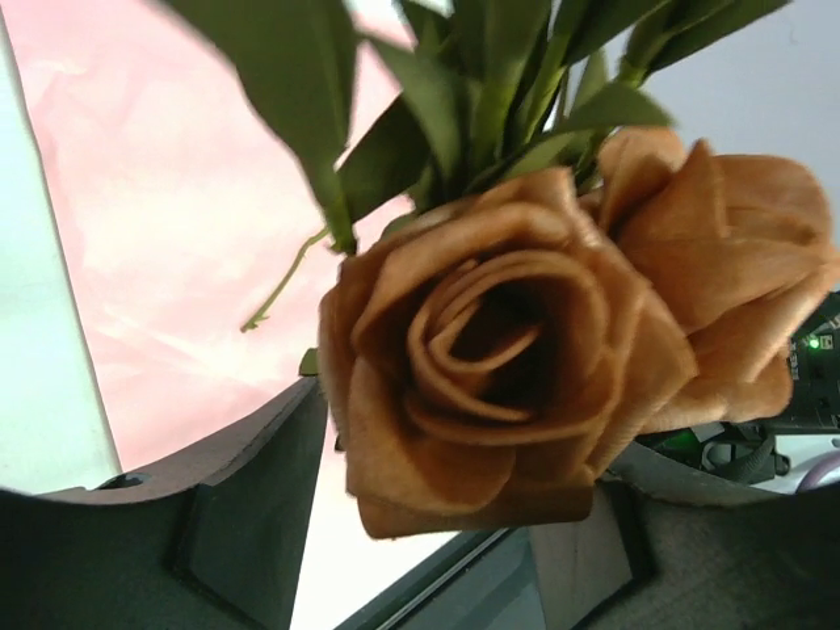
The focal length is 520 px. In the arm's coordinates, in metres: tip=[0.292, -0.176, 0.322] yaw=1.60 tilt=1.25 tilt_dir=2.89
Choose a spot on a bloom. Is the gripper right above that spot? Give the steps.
Bloom: pixel (499, 356)
Going straight down, the gripper lands at: (157, 428)
Error right in the picture ~ -0.039 m (measured parallel to the ground, though from here the point appears right of the landing spot)
Error up in the picture ~ -0.008 m (measured parallel to the ground, though from here the point appears above the landing spot)
Picture right, in the arm's axes = (cos(yaw), sin(yaw)) = (cos(1.60), sin(1.60)) = (-0.029, 1.000)
Picture up, in the arm's axes = (-sin(yaw), cos(yaw)) = (-1.000, -0.029)
Move = error right * picture right + error up * picture up = -0.039 * (-0.029, 1.000) + (-0.008) * (-1.000, -0.029) = (0.009, -0.039) m
Goal = tip + move = (0.292, -0.176) + (0.009, -0.039) = (0.301, -0.215) m
Distance to move = sqrt(0.009**2 + (-0.039)**2) = 0.040 m
Lined up (within 0.02 m)? 0.040 >= 0.02, so no
